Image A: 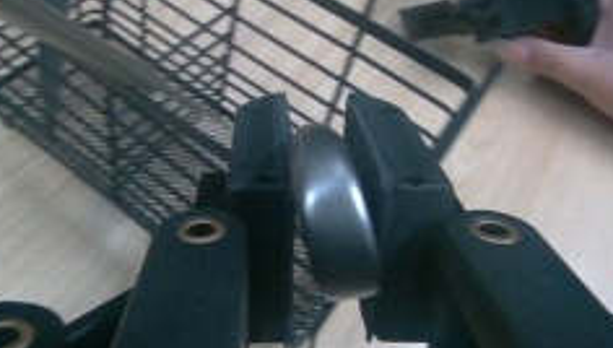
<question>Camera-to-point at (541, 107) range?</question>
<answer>around 0.39 m</answer>
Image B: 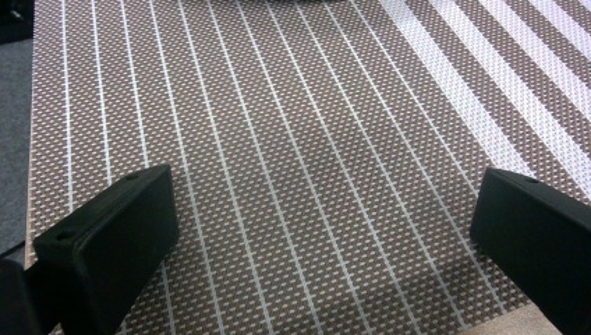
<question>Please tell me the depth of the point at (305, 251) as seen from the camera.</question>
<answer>around 0.09 m</answer>
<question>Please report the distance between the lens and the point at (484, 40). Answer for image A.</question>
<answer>around 0.35 m</answer>
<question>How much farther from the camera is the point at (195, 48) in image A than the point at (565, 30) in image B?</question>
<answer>0.21 m</answer>
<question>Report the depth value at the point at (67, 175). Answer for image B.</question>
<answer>around 0.10 m</answer>
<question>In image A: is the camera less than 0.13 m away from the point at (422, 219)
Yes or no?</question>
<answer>yes</answer>
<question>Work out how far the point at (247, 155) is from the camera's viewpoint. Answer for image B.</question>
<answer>around 0.11 m</answer>
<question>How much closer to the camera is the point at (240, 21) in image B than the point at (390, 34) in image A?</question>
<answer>0.07 m</answer>
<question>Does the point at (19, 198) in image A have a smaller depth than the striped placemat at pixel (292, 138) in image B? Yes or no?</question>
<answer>no</answer>
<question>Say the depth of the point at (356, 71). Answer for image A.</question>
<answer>around 0.38 m</answer>
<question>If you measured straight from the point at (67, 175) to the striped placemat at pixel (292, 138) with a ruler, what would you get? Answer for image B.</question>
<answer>around 0.08 m</answer>
